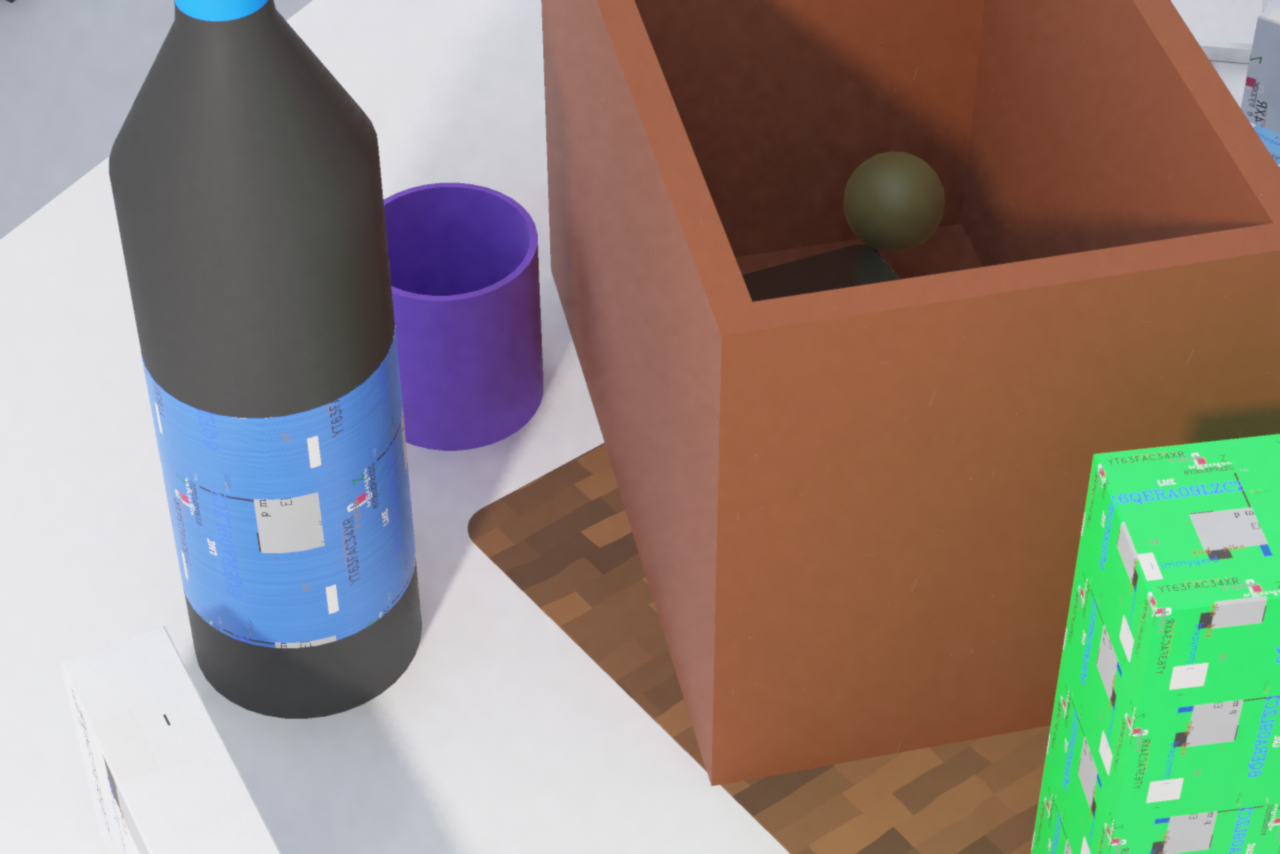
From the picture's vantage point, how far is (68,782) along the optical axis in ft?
3.192

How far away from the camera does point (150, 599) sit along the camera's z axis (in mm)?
1039

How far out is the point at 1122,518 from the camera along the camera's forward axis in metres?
0.772

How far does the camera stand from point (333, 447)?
0.907 metres

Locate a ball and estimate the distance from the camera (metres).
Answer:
(894,202), 1.106 metres

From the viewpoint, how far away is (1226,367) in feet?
2.879

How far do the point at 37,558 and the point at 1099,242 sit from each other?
0.436 metres

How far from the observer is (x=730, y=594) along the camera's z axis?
0.900m

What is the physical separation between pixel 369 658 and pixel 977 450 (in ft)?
0.823

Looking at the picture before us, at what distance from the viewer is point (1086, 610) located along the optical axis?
0.819m

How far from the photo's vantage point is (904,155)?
3.667 feet

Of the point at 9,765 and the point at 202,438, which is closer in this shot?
the point at 202,438

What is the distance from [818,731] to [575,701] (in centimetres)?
9.8

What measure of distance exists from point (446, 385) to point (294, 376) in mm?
199

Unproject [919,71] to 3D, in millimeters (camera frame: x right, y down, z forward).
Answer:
(120, -152, 1134)

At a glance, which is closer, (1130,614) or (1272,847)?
(1130,614)

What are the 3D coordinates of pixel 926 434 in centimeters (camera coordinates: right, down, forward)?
(9.4, 0.2, 86.8)

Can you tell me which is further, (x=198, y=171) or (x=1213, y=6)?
(x=1213, y=6)
